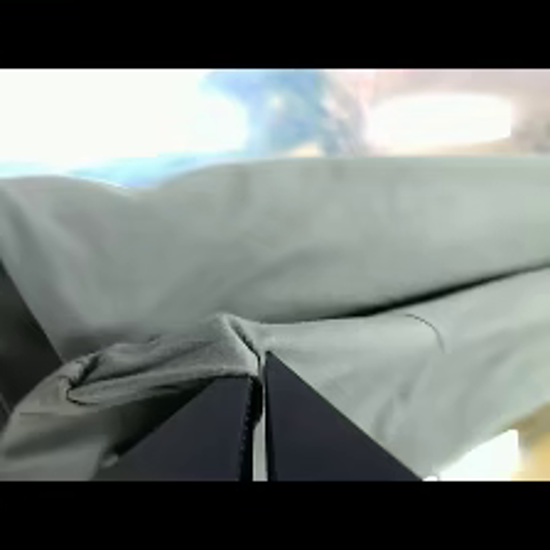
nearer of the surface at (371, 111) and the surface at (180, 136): surface at (180, 136)
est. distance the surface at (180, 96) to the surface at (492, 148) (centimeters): 27.4
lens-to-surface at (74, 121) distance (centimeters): 27.5
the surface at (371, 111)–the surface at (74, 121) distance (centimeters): 19.8
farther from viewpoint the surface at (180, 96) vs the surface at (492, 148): surface at (492, 148)
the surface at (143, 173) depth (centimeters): 29.6
